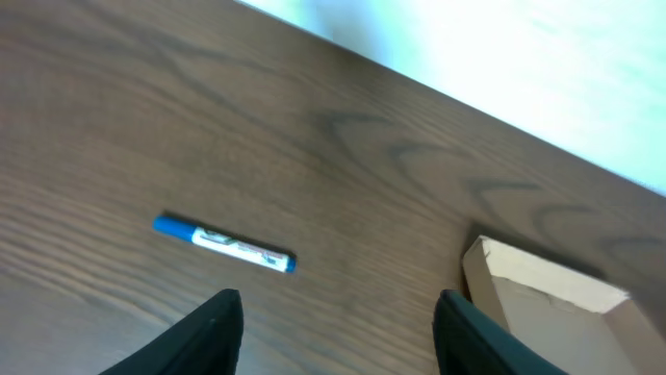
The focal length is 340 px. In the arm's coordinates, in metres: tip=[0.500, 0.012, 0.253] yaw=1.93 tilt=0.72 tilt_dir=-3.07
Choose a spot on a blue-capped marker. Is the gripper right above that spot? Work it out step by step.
Blue-capped marker: at (170, 225)
Spot straight below the gripper: (270, 277)
Gap right in the image ≈ -0.098 m
Gap up in the image ≈ 0.046 m
Image right, in the arm's axes = (cos(yaw), sin(yaw)) = (cos(1.93), sin(1.93)) = (-0.352, 0.936)
Image up, in the arm's axes = (-sin(yaw), cos(yaw)) = (-0.936, -0.352)
Move = gap right · image right + gap up · image up = -0.098 · (-0.352, 0.936) + 0.046 · (-0.936, -0.352) = (-0.009, -0.108) m
New position = tip + move = (0.500, 0.012) + (-0.009, -0.108) = (0.491, -0.096) m
Distance to move = √((-0.009)² + (-0.108)²) = 0.108 m
Lined up (within 0.02 m)? 0.108 ≥ 0.02, so no
